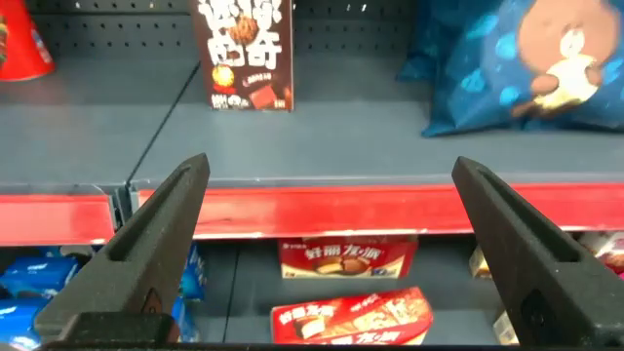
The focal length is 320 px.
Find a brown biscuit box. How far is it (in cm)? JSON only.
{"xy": [244, 27], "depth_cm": 28.1}
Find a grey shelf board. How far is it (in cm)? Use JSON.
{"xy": [83, 113], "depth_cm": 33.6}
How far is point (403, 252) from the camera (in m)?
0.606
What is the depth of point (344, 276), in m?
0.652
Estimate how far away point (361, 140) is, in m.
0.306
